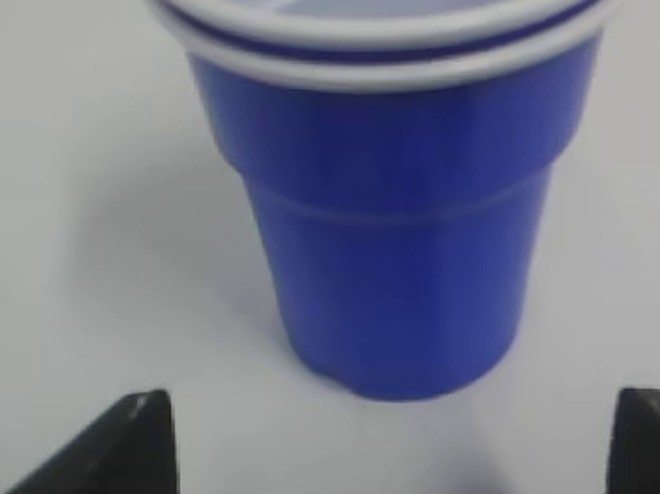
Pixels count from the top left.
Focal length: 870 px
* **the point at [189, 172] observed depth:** 242 millimetres.
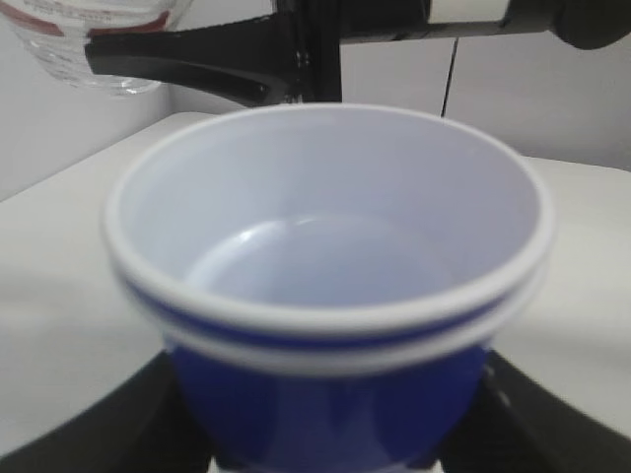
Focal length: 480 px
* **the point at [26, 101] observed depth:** 442 millimetres.
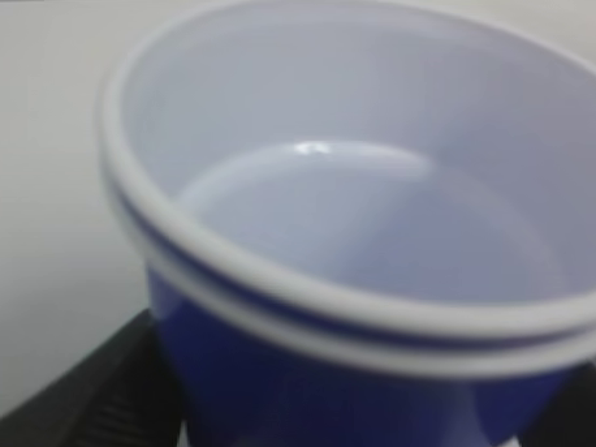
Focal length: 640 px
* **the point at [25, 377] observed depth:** 151 millimetres.
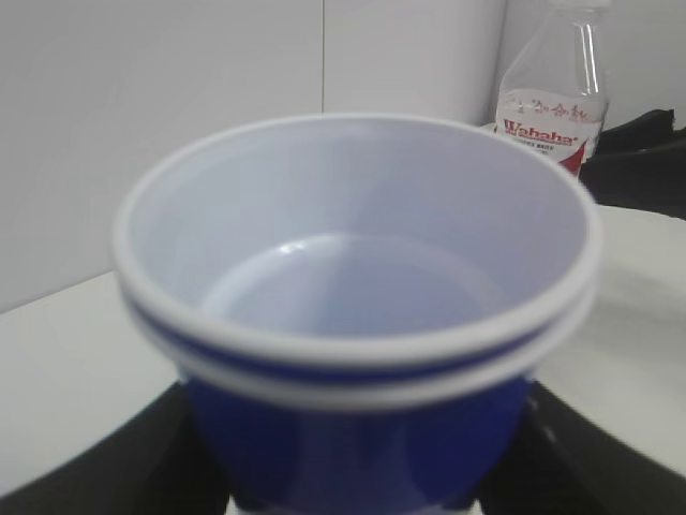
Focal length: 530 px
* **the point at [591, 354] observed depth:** 368 millimetres.
